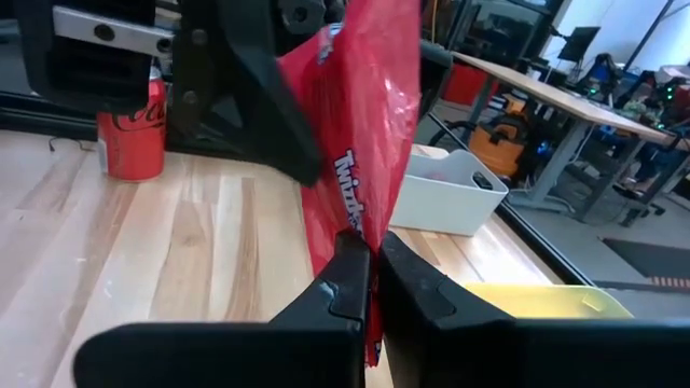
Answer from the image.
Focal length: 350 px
### Along the viewing direction, how far away is the red soda can at (136, 136)?
14.4 inches

### Tell me how far into the scene point (559, 193) sits, measured from the camera.
123.2 inches

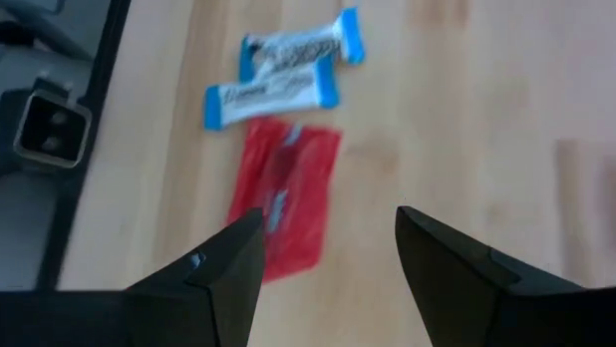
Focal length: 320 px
### Along the viewing direction, how far away is point (239, 61)?
9.4 inches

### Tell me how far into the scene the flat shiny red packet at (283, 195) sits, measured from the camera.
8.0 inches

